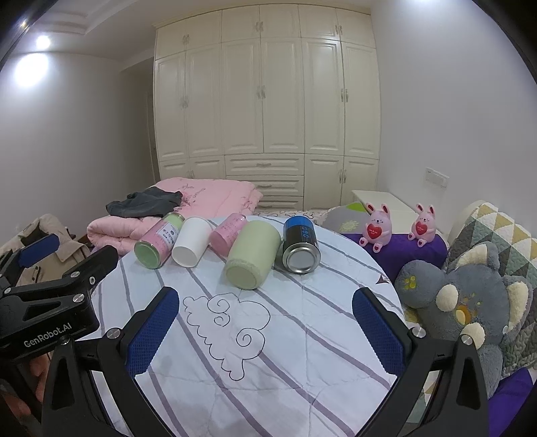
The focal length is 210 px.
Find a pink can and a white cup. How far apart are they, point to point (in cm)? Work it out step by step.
Pink can: at (224, 235), depth: about 38.5 cm
White cup: at (193, 240), depth: about 36.6 cm
Offset across the image: about 5.7 cm
Depth offset = 38.5 - 36.6 = 1.9 cm
Straight-line distance = sqrt(offset across the image^2 + depth offset^2) = sqrt(5.7^2 + 1.9^2) = 6.0 cm
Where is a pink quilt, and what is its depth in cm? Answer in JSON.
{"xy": [205, 198], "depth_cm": 125.1}
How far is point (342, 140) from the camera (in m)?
1.792
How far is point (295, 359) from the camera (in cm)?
20.3
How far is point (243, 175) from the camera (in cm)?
204.2
